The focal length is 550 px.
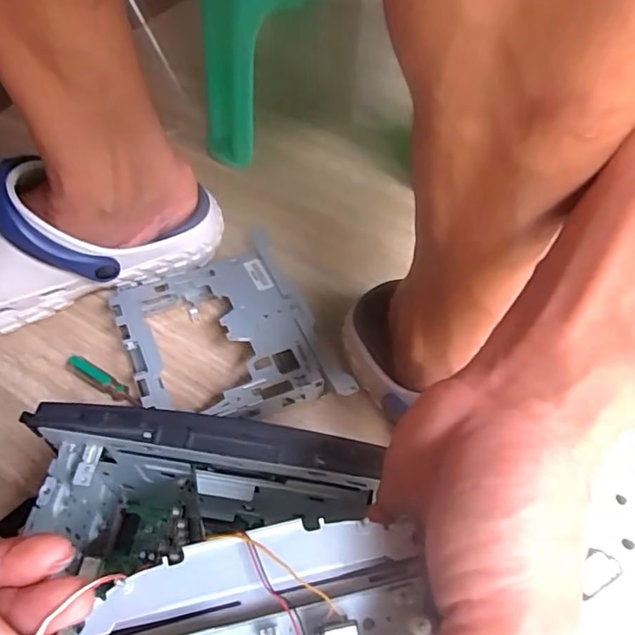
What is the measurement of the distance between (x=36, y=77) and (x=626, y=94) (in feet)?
0.939

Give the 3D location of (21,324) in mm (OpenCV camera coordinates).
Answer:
(-246, 11, 451)

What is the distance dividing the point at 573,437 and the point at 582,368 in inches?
0.87

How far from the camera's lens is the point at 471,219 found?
0.811 ft

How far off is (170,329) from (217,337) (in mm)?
39

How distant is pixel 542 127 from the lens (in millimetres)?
198

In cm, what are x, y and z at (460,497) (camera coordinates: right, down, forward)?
(4.2, 5.5, 15.7)

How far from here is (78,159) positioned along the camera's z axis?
14.46 inches

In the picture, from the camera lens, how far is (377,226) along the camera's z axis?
1.790ft

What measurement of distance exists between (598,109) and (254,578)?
0.189 meters

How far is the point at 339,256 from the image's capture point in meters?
0.525

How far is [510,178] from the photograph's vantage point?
0.722 ft

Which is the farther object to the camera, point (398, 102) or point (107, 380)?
point (398, 102)

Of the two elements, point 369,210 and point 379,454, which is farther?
point 369,210

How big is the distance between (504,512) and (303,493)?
0.501ft

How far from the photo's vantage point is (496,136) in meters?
0.211

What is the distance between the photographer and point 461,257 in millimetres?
267

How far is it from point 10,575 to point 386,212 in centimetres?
46.3

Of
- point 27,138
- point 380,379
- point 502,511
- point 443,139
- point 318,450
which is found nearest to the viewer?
point 502,511

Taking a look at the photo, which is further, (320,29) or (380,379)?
(320,29)

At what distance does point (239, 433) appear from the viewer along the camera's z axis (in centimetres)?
25.9

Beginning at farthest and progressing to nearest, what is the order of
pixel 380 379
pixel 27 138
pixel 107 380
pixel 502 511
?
pixel 27 138, pixel 107 380, pixel 380 379, pixel 502 511

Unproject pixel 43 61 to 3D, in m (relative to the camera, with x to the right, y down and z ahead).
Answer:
(-0.144, -0.127, 0.308)
